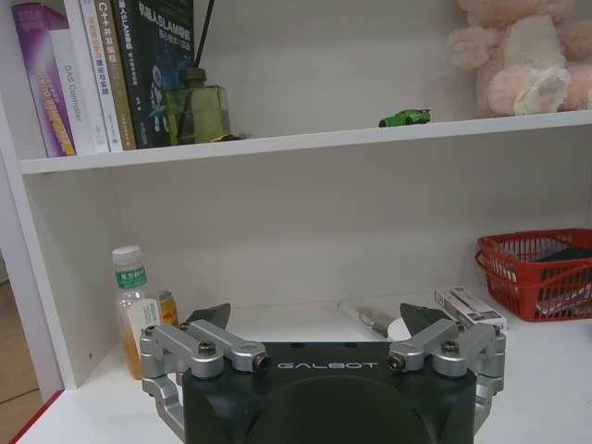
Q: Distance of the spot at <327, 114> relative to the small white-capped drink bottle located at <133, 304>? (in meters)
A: 0.474
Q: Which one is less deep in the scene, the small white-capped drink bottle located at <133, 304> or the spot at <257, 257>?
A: small white-capped drink bottle located at <133, 304>
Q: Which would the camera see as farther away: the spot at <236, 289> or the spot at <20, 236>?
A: spot at <236, 289>
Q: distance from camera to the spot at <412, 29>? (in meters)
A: 0.661
